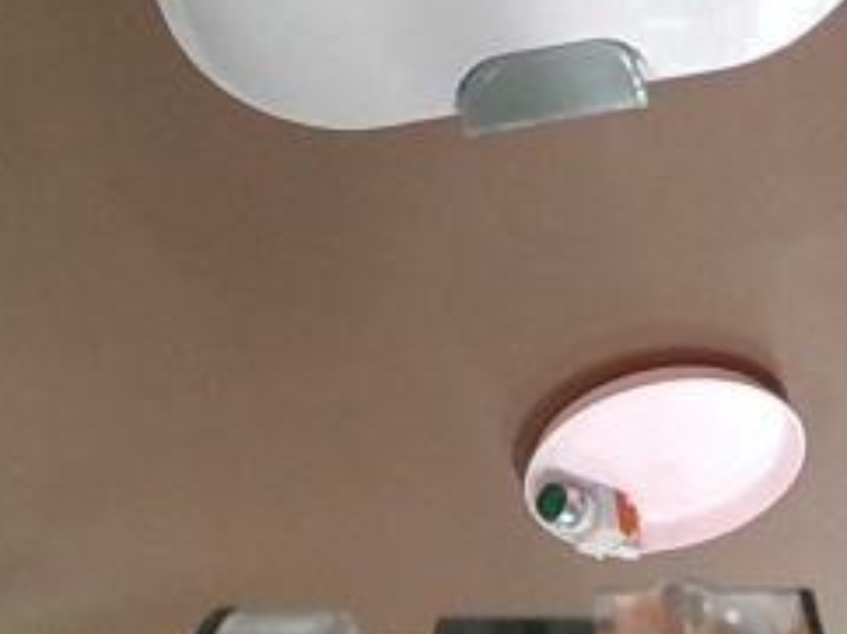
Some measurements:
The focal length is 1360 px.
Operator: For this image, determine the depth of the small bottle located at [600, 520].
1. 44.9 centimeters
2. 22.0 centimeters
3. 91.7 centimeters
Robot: 3.
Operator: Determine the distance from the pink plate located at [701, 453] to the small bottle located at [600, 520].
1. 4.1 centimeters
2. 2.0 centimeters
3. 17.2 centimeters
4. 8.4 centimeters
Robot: 4.
